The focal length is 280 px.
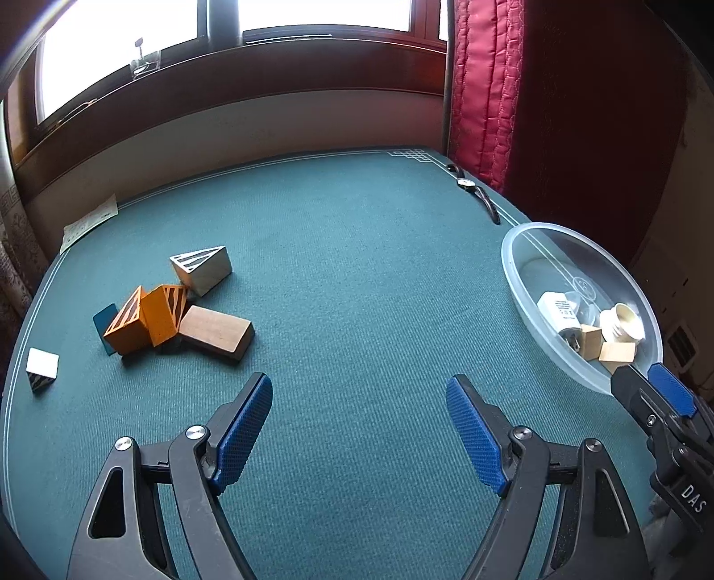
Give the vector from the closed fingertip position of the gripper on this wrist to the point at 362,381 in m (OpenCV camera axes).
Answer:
(0.004, 0.017, 0.045)

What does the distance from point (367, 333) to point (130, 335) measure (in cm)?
19.3

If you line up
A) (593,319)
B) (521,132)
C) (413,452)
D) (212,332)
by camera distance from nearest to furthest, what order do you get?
(413,452), (212,332), (593,319), (521,132)

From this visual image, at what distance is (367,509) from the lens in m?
0.12

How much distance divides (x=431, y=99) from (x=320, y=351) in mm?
577

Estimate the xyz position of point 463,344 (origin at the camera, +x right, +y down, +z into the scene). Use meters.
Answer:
(0.080, 0.032, 0.196)

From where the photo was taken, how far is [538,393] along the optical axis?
167 mm

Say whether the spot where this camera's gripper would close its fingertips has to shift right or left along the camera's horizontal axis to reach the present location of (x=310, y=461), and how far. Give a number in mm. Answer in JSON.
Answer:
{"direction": "left", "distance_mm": 27}

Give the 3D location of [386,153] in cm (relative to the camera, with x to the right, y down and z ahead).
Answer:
(5.5, -28.1, 46.5)

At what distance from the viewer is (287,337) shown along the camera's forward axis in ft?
0.64

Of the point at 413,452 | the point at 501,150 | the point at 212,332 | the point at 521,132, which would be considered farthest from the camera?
the point at 501,150

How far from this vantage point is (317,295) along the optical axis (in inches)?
8.79

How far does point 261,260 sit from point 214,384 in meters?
0.13

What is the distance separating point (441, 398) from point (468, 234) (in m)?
0.20

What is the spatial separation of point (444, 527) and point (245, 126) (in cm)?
59.7

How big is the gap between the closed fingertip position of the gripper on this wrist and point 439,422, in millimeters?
71

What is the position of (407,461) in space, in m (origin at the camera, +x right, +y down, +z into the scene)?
(0.029, 0.093, 0.140)

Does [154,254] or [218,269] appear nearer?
[218,269]

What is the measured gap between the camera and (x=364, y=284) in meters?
0.23

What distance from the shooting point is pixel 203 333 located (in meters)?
0.18

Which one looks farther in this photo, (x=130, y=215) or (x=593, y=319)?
(x=130, y=215)

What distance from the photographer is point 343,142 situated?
0.49 meters

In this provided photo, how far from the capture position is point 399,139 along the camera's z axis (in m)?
0.51

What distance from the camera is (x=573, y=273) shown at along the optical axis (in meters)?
0.26

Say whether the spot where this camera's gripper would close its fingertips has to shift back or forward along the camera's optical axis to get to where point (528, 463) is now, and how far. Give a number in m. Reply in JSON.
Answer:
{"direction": "back", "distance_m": 0.075}

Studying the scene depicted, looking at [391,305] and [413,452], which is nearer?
[413,452]

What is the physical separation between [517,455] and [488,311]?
0.572 feet
